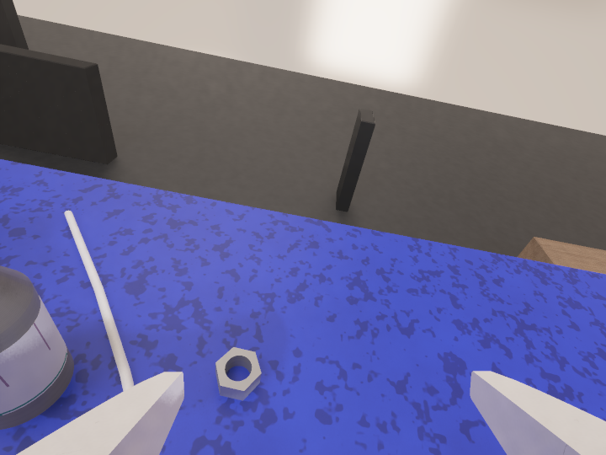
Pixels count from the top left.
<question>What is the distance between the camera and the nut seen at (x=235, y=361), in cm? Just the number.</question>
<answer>21</answer>
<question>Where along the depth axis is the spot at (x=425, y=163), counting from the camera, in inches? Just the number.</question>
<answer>103</answer>
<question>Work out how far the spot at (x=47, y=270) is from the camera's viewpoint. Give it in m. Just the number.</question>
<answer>0.25</answer>
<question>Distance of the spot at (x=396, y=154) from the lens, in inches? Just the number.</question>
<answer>104</answer>
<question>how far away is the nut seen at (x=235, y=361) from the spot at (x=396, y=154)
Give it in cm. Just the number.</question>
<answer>267</answer>
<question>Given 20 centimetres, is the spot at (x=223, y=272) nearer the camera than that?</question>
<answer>no</answer>
